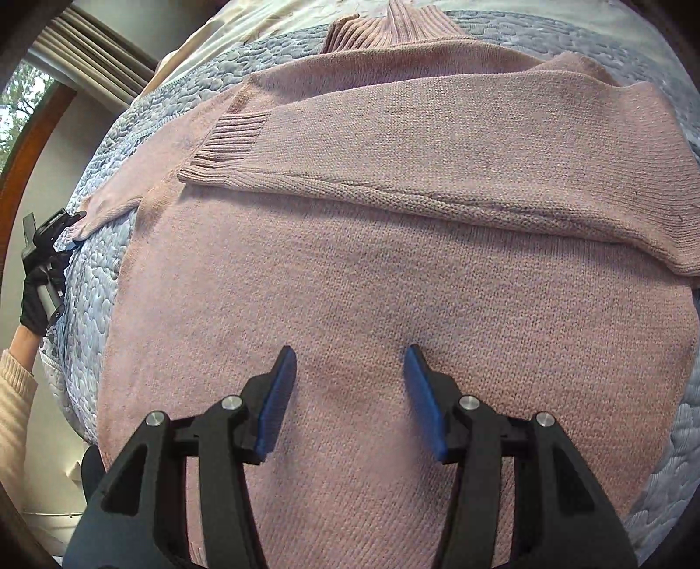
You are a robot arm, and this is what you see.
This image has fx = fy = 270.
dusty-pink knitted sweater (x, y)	(393, 272)
